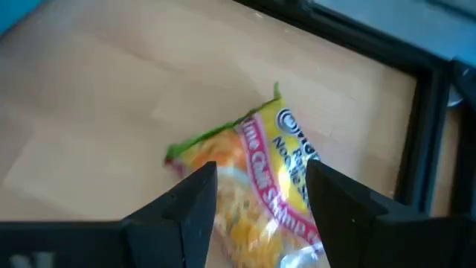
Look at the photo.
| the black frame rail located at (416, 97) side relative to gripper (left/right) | Right. |
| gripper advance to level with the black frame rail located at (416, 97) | 0.14 m. |
